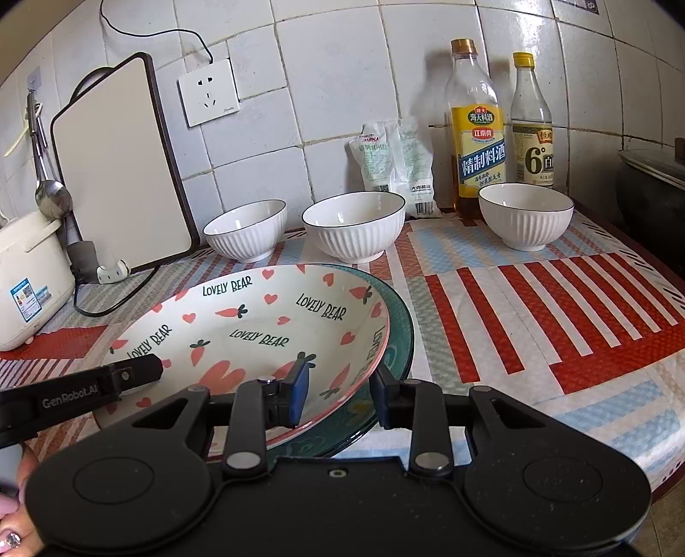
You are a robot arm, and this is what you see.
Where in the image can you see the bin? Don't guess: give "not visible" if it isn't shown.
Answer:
not visible
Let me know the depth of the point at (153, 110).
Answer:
372 millimeters
